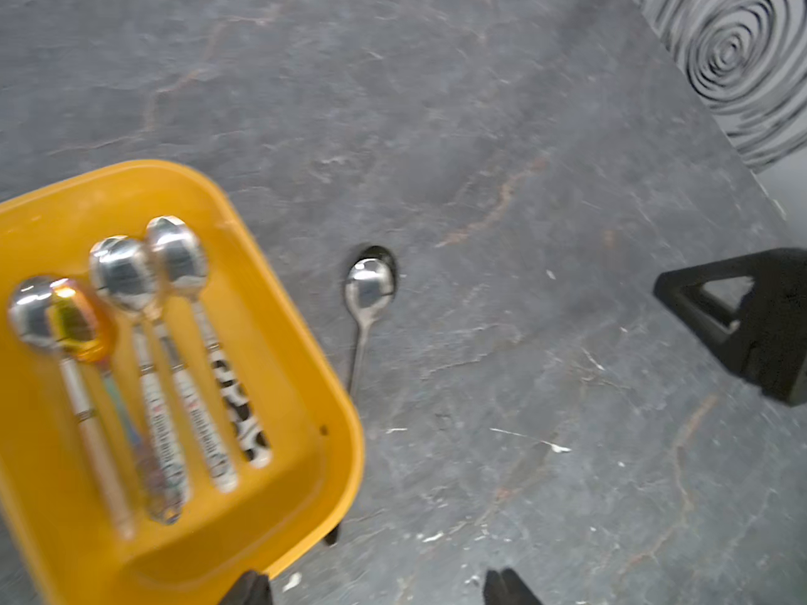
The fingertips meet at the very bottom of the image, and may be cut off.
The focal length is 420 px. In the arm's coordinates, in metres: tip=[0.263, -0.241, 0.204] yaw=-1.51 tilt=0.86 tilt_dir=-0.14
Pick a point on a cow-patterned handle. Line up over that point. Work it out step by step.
Cow-patterned handle: at (251, 440)
Going straight down, the gripper lands at: (317, 549)
Offset right in the image ≈ -0.041 m
Offset up in the image ≈ 0.060 m
Image right, in the arm's axes = (cos(yaw), sin(yaw)) = (cos(-1.51), sin(-1.51)) = (0.061, -0.998)
Image up, in the arm's axes = (-sin(yaw), cos(yaw)) = (0.998, 0.061)
Move = offset right × image right + offset up × image up = -0.041 × (0.061, -0.998) + 0.060 × (0.998, 0.061) = (0.057, 0.045) m
Goal = tip + move = (0.263, -0.241) + (0.057, 0.045) = (0.320, -0.196) m
Distance to move = √(0.057² + 0.045²) = 0.073 m
Lined up before the move (within 0.02 m)? 0.073 ≥ 0.02, so no
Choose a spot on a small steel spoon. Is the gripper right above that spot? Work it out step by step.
Small steel spoon: at (373, 273)
Going straight down, the gripper lands at: (317, 549)
Offset right in the image ≈ 0.043 m
Offset up in the image ≈ 0.192 m
Image right, in the arm's axes = (cos(yaw), sin(yaw)) = (cos(-1.51), sin(-1.51)) = (0.061, -0.998)
Image up, in the arm's axes = (-sin(yaw), cos(yaw)) = (0.998, 0.061)
Move = offset right × image right + offset up × image up = 0.043 × (0.061, -0.998) + 0.192 × (0.998, 0.061) = (0.194, -0.031) m
Goal = tip + move = (0.263, -0.241) + (0.194, -0.031) = (0.457, -0.272) m
Distance to move = √(0.194² + (-0.031)²) = 0.196 m
Lined up (within 0.02 m)? 0.196 ≥ 0.02, so no
